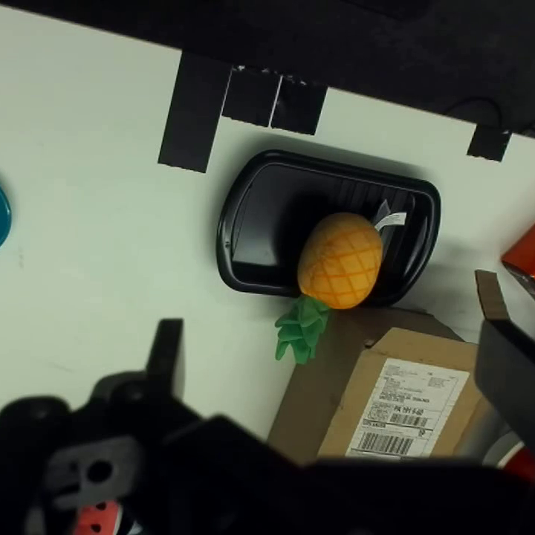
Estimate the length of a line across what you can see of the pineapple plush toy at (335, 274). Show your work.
Actual span ~ 16.8 cm
Edge pixels: (303, 363), (357, 215)
Apparent span = sqrt((357 - 303)**2 + (363 - 215)**2) = 158 px
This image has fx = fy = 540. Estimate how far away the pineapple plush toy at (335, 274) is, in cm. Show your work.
Depth = focal length * actual span / apparent span = 540 * 16.8 / 158 = 57.4 cm
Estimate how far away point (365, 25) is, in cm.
131.1
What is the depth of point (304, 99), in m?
0.546
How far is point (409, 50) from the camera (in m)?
1.359
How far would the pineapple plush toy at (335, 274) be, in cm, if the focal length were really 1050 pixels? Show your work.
Depth = focal length * actual span / apparent span = 1050 * 16.8 / 158 = 111.6 cm
